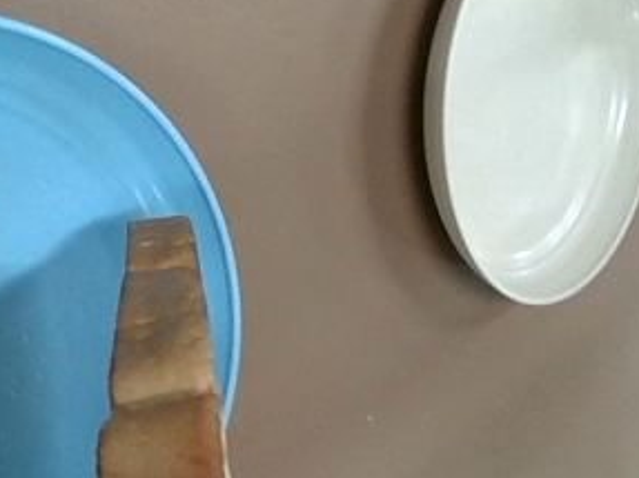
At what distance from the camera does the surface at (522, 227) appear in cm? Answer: roughly 45.8 centimetres
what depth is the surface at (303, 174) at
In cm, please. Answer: roughly 34.9 centimetres
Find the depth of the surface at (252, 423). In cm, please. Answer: roughly 34.5 centimetres
